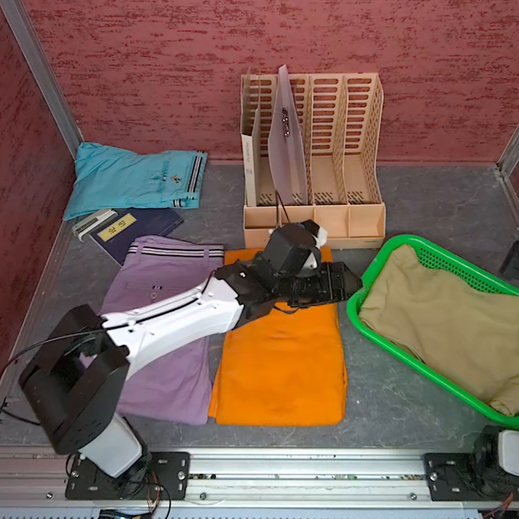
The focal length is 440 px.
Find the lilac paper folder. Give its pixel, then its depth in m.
(288, 166), 1.201 m
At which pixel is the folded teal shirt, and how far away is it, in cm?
(107, 178), 115.5 cm
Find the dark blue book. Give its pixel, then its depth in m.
(116, 239), 1.053 m
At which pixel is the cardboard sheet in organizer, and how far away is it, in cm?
(250, 142), 86.4 cm
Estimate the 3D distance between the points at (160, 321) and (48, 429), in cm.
14.6
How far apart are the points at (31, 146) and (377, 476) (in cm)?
98.6
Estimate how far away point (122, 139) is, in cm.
121.1
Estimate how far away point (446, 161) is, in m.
1.265
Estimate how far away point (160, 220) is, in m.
1.091
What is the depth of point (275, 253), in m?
0.641
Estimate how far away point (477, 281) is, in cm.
91.5
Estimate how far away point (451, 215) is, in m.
1.126
